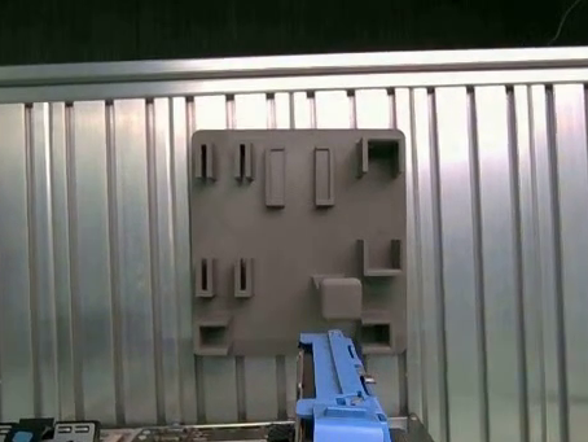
Tell me which of the spot at (578,149) and the spot at (257,1) sits nearer to the lens. the spot at (578,149)
Tell me the distance from the viewpoint to the spot at (582,66). 51.0 cm
Relative to the camera, is the spot at (542,274) farther off than the spot at (305,9)? Answer yes or no. no
How far away does the spot at (249,226) sit from the point where this was shot? 49.2 cm
What's the depth to the spot at (214,154)? 49.2 cm
Distance of the spot at (249,226) relative to the spot at (257,1)? 102.1 cm
